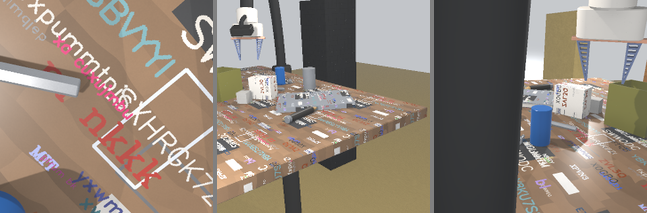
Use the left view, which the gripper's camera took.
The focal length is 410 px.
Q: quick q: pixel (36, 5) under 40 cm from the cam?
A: yes
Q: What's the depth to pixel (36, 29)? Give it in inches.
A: ~7.8 in
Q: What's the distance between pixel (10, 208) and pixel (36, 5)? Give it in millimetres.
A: ~106 mm
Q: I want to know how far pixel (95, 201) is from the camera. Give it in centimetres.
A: ~22.7 cm
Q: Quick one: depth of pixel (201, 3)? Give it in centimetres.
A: ~18.8 cm
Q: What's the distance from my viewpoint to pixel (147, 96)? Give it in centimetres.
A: ~20.5 cm
